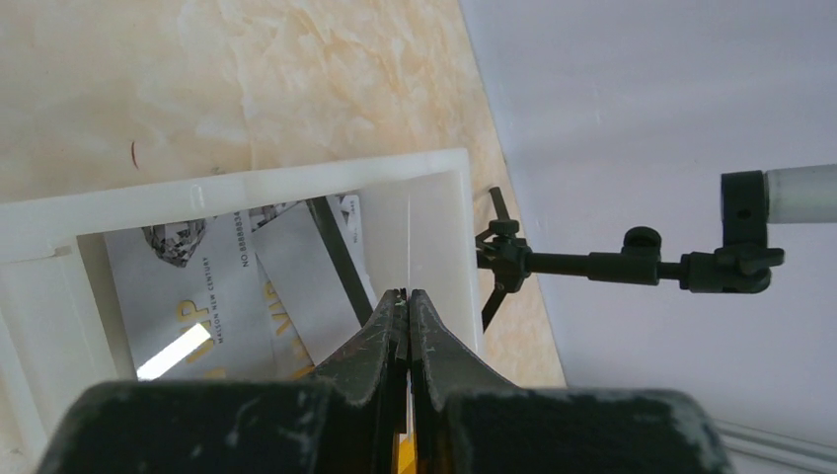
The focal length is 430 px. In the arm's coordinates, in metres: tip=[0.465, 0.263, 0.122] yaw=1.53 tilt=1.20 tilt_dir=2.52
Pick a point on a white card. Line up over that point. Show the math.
White card: pixel (187, 285)
Where the gripper would land: (261, 286)
Offset right in the picture ≈ -0.033 m
Offset up in the picture ≈ 0.003 m
Picture right, in the arm's axes = (cos(yaw), sin(yaw)) = (cos(1.53), sin(1.53)) = (0.041, 0.999)
Picture up, in the arm's axes = (-sin(yaw), cos(yaw)) = (-0.999, 0.041)
Move = offset right × picture right + offset up × picture up = -0.033 × (0.041, 0.999) + 0.003 × (-0.999, 0.041) = (-0.004, -0.033) m
Goal = tip + move = (0.465, 0.263) + (-0.004, -0.033) = (0.461, 0.230) m
Distance to move = √((-0.004)² + (-0.033)²) = 0.033 m
Lined up already (within 0.02 m)? 0.033 ≥ 0.02, so no
